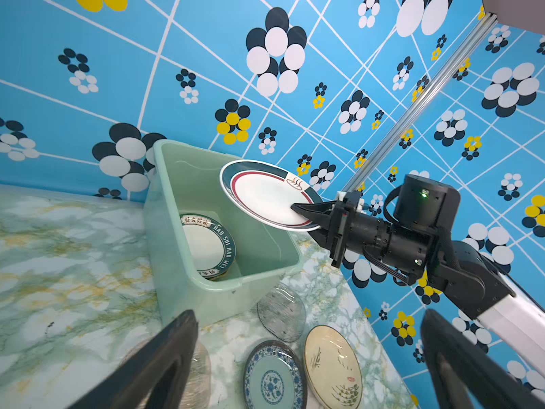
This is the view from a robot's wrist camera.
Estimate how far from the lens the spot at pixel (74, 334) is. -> 42.1cm
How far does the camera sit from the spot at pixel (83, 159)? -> 56.3cm
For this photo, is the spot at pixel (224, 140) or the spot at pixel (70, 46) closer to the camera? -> The spot at pixel (70, 46)
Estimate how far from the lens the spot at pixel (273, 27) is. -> 48.8cm
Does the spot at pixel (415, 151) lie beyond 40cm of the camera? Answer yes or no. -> Yes
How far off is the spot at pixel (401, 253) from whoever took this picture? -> 28.8cm
